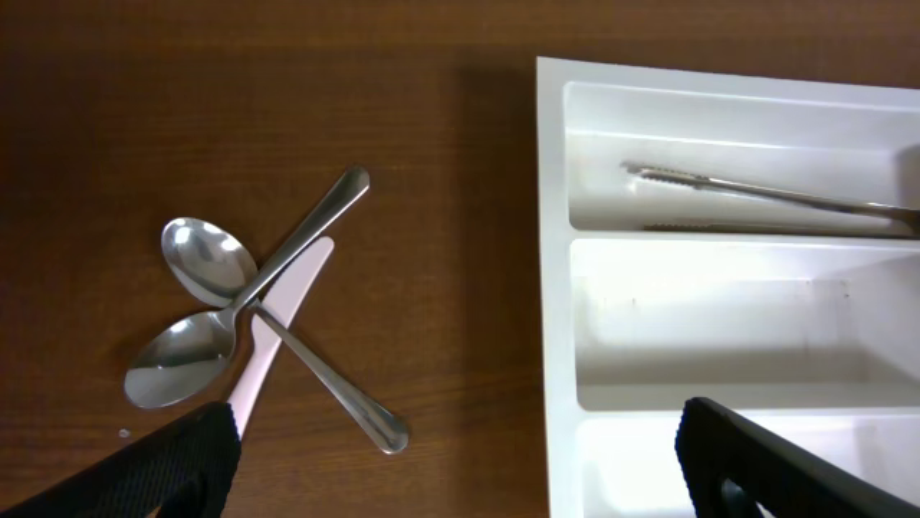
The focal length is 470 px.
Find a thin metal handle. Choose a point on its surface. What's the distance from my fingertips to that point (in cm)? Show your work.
Where the fingertips would meet: pixel (456, 425), depth ≈ 9.5 cm
Thin metal handle: pixel (381, 425), depth ≈ 28.4 cm
Forward = object depth − fingertip depth = 28.4 − 9.5 = 18.9 cm
Right of the fingertips ≈ -4.8 cm
Down from the fingertips ≈ 6.6 cm
Distance = √(forward² + right² + down²) = √(18.9² + (-4.8)² + 6.6²) = 20.6 cm
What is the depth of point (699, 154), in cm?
34.9
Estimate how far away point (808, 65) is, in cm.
38.1
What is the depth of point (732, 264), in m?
0.311
